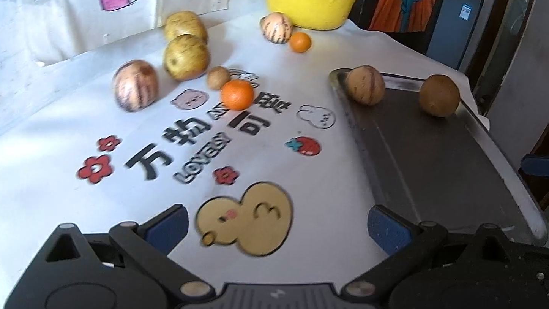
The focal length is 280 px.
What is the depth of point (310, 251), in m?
0.167
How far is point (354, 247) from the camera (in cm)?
17.4
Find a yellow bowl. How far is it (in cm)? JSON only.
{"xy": [312, 6], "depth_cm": 45.8}
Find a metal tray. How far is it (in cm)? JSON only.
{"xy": [442, 171], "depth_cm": 24.5}
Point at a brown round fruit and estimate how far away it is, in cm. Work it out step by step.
Position in the image: (365, 81)
Opposite edges: (360, 66), (370, 105)
Size in pixels = √((370 − 360)² + (105 − 66)²) = 40 px
True size ≈ 4.7 cm
Distance from the camera = focal length × true size ÷ size in pixels = 280 × 4.7 ÷ 40 = 32.9 cm
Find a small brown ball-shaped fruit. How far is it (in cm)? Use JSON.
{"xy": [438, 94], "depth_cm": 30.1}
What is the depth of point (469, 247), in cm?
7.1
